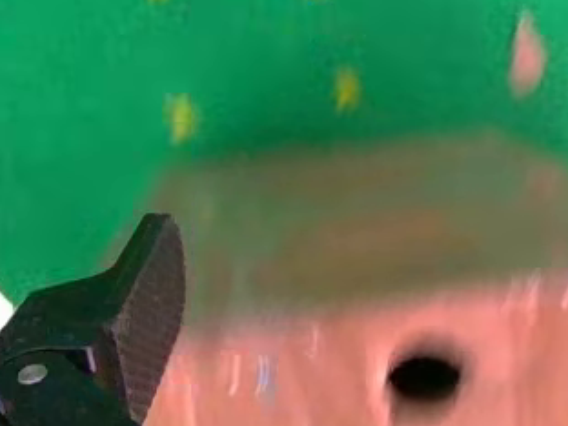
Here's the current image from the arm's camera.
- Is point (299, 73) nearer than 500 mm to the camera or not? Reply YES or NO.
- YES
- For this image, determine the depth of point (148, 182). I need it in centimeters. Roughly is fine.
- Point (148, 182) sits about 43 cm away.
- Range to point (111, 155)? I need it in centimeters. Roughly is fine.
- It's about 42 cm away.
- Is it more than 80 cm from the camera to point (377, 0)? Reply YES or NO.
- NO
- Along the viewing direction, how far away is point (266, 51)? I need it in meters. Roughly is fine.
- 0.40 m, roughly.
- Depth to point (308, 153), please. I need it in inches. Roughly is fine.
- Somewhere near 16 in.
